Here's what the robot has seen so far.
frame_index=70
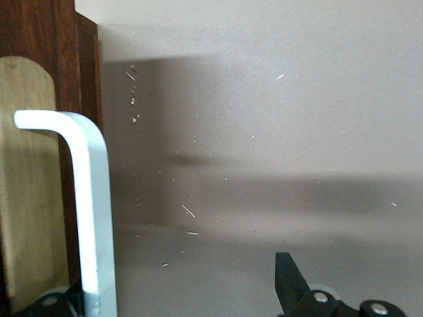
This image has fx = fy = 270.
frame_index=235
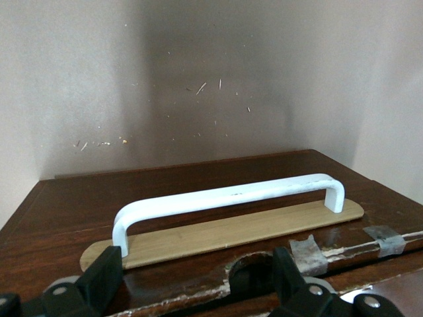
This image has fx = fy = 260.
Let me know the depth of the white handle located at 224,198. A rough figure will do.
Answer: 162 mm
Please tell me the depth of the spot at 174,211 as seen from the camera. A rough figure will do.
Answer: 154 mm
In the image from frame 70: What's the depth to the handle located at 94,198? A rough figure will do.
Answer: 112 mm
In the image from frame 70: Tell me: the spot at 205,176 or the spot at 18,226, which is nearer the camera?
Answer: The spot at 18,226
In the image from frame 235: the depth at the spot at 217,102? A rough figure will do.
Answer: 302 mm
